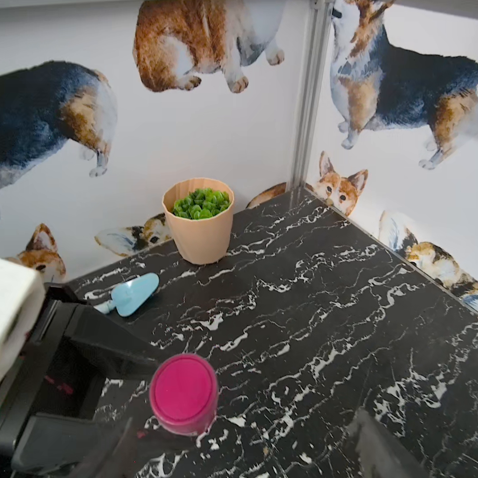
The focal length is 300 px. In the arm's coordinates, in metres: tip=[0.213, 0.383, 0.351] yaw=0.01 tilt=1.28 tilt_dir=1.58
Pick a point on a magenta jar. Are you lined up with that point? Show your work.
Magenta jar: pixel (182, 389)
Going straight down, the gripper lands: below the image
Error right in the image ≈ -0.034 m
Error up in the image ≈ 0.033 m
Image right, in the arm's axes = (cos(yaw), sin(yaw)) = (cos(0.01), sin(0.01)) = (1.000, 0.010)
Image up, in the arm's axes = (-sin(yaw), cos(yaw)) = (-0.010, 1.000)
Move = error right * image right + error up * image up = -0.034 * (1.000, 0.010) + 0.033 * (-0.010, 1.000) = (-0.034, 0.033) m
Goal = tip + move = (0.213, 0.383) + (-0.034, 0.033) = (0.179, 0.416) m
Distance to move = sqrt((-0.034)^2 + 0.033^2) = 0.047 m
Lined up (within 0.02 m)? 0.047 >= 0.02, so no
